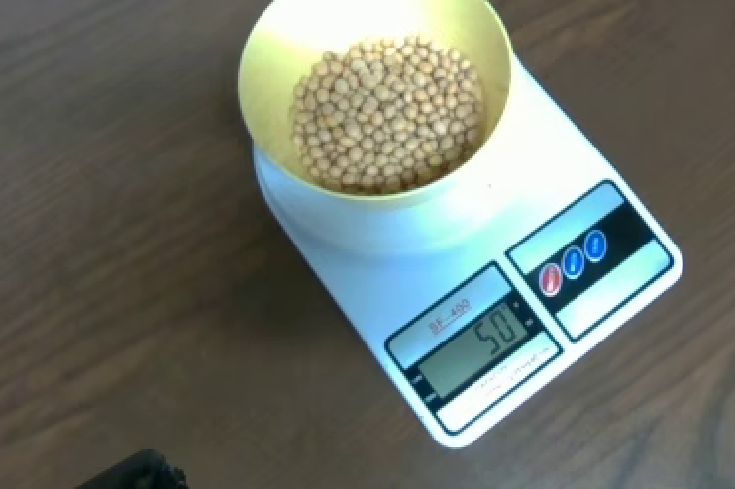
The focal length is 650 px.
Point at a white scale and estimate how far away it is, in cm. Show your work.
Position in the image: (480, 305)
Edges: (345, 309), (581, 132)
Span in the image = sqrt((581 - 345)^2 + (309 - 132)^2) = 295 px
Actual span ≈ 15.1 cm
Depth = focal length * actual span / span in the image = 650 * 15.1 / 295 = 33.3 cm
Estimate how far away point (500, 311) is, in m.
0.311
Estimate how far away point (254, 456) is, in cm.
31.0
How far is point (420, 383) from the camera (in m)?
0.300
